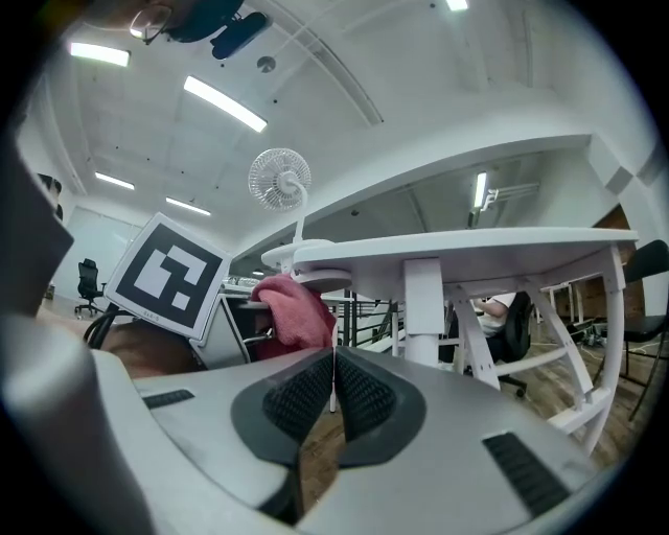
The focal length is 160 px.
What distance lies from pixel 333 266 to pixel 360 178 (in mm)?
2119

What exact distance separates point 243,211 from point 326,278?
5443mm

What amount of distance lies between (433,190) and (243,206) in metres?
5.251

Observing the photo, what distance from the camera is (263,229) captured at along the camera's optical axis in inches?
136.92

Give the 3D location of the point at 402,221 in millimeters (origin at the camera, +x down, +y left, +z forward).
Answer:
(-1375, -2108, 4474)

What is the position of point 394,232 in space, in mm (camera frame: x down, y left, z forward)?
(-1150, -2081, 5126)

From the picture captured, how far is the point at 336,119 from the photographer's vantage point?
78.31 inches

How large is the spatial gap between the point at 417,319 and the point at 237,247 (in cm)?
548.8

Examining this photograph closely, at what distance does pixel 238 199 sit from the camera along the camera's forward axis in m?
3.917

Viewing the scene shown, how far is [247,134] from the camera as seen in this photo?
217.5cm

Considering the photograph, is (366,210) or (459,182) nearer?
(459,182)

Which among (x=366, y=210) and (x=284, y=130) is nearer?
(x=284, y=130)

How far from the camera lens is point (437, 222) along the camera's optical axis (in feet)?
14.203

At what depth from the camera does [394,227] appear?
15.810ft

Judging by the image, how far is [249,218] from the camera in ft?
14.349

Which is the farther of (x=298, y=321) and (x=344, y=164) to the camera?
(x=344, y=164)

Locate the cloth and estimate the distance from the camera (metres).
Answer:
[299, 311], 0.149 metres

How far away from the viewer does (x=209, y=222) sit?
404.0 centimetres
